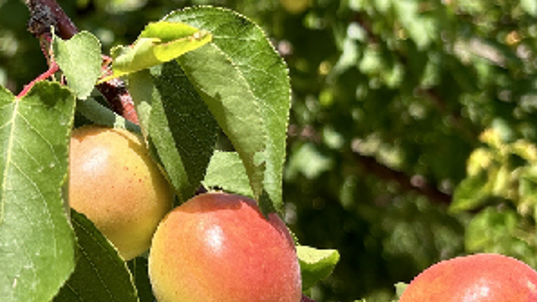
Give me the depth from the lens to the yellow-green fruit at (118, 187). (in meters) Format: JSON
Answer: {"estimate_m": 0.321}
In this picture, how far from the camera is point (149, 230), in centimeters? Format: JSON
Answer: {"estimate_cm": 33.4}
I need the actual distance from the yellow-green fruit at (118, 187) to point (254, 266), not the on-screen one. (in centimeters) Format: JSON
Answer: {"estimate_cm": 4.5}
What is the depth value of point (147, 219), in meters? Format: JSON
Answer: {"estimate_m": 0.331}
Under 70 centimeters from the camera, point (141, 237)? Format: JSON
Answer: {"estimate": true}
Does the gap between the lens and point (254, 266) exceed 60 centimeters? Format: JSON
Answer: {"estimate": false}
